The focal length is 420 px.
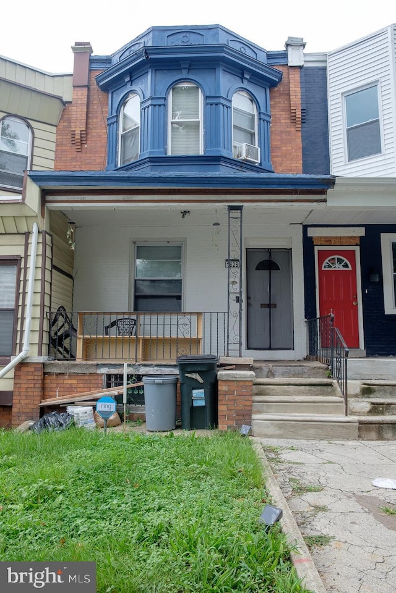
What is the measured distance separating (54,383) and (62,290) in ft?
6.76

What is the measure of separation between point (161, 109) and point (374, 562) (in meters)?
9.20

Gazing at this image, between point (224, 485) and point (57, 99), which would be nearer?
point (224, 485)

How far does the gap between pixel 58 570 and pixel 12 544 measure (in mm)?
531

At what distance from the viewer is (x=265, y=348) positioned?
9.05 m

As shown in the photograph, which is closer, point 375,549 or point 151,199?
point 375,549

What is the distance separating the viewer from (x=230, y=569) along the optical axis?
2.38 meters

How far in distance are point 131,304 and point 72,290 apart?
128 centimetres

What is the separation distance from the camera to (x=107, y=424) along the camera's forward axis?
22.1 ft

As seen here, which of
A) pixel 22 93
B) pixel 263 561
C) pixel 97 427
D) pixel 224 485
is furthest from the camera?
pixel 22 93

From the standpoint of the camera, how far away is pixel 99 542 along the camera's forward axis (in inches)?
105

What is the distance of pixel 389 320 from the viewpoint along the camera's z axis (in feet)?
29.4

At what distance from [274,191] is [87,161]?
16.1ft

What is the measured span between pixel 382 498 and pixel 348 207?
525 cm

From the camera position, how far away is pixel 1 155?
29.8 ft

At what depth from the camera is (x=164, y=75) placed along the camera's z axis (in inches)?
379

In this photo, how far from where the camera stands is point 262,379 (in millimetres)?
7027

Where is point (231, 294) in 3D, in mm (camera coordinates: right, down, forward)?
(691, -45, 8859)

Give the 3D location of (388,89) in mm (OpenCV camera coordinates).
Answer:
(4363, -4745, 9703)

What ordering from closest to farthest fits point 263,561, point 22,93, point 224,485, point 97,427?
point 263,561 < point 224,485 < point 97,427 < point 22,93

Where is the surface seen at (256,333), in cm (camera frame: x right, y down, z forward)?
(126, 79, 914)

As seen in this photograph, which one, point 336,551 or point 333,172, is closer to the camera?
point 336,551

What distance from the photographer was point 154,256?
929cm
